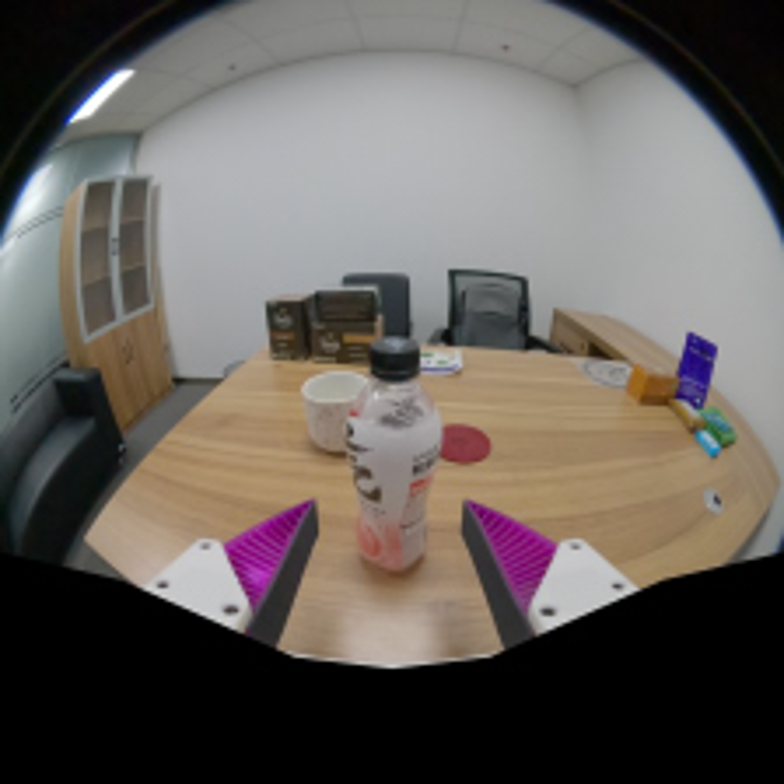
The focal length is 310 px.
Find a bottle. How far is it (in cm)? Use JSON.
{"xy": [393, 428], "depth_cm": 17.8}
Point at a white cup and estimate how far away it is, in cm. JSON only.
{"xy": [323, 418], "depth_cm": 37.2}
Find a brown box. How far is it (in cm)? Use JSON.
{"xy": [288, 320], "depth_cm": 65.5}
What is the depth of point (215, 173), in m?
1.437
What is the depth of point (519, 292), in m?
1.402
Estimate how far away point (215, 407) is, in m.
0.508
